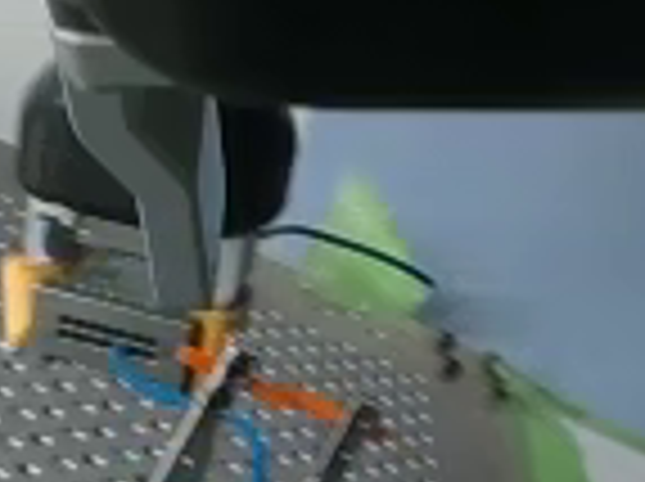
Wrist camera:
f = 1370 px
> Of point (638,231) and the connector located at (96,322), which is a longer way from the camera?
point (638,231)
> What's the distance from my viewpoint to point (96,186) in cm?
around 35.0 centimeters
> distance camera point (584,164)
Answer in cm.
around 103.5 centimeters
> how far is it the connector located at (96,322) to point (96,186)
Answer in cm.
around 4.6 centimeters
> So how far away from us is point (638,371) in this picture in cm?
around 82.8 centimeters
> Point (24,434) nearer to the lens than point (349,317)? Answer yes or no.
yes
